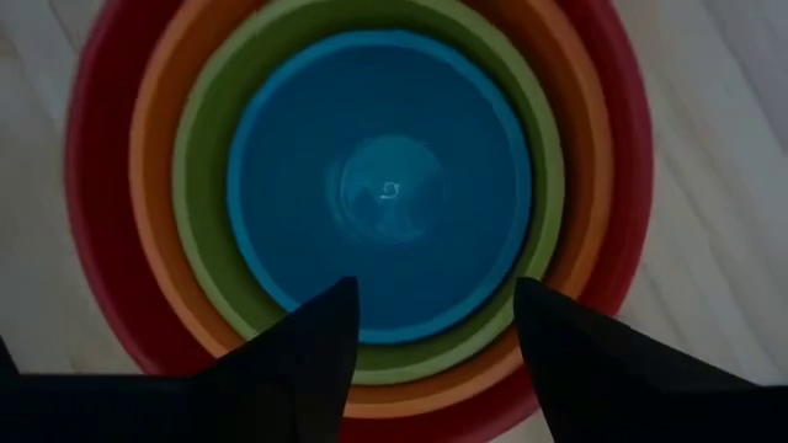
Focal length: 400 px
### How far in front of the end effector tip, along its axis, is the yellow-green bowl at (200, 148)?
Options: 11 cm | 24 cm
11 cm

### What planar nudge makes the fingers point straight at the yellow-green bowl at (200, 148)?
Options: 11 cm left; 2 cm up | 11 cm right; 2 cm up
11 cm left; 2 cm up

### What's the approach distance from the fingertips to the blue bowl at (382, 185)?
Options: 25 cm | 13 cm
13 cm

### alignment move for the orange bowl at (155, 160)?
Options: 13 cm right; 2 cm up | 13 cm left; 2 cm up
13 cm left; 2 cm up

